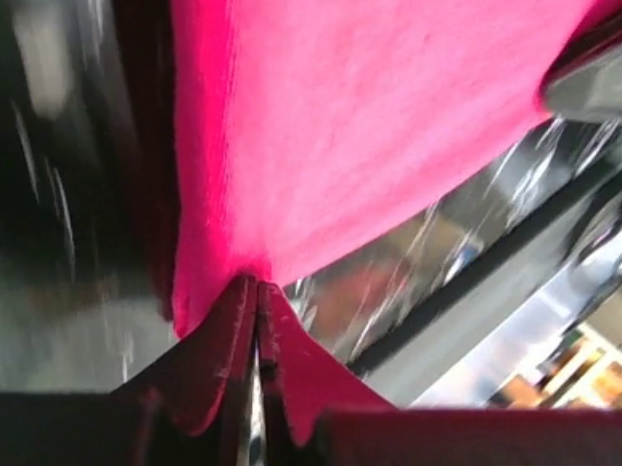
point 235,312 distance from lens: 117 millimeters.
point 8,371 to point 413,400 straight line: 360 millimeters.
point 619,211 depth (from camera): 449 millimeters.
